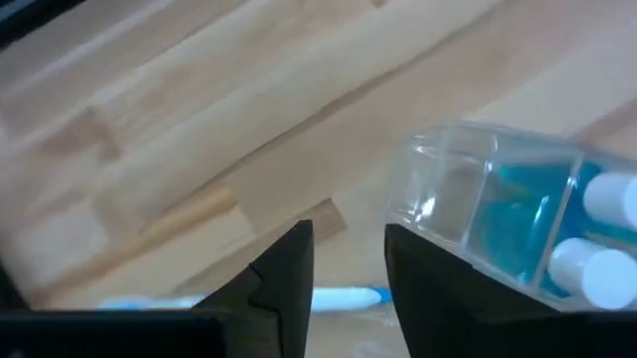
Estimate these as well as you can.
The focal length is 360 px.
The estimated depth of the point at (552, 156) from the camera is 223mm.
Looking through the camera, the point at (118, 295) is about 227mm away.
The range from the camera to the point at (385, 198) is 225mm.
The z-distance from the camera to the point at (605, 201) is 139mm.
